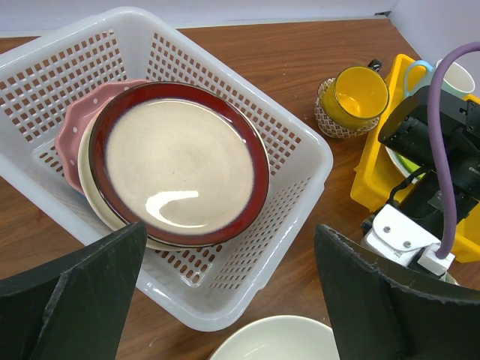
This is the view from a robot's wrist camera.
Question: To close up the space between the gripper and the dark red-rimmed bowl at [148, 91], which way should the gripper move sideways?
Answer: left

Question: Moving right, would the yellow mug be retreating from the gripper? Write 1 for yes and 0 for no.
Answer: 1

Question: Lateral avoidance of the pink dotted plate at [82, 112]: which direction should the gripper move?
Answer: right

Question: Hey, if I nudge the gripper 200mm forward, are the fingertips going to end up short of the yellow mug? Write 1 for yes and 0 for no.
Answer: 1

